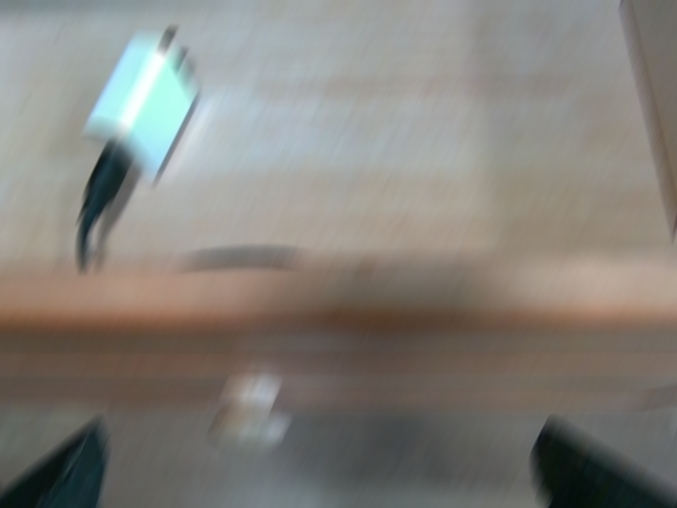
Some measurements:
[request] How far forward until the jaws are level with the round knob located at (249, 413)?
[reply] Approx. 4.8 centimeters.
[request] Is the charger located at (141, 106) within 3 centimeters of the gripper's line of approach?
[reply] No.
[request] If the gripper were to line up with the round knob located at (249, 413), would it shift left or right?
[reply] Left.
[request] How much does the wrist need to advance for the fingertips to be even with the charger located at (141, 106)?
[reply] Approx. 15.2 centimeters.
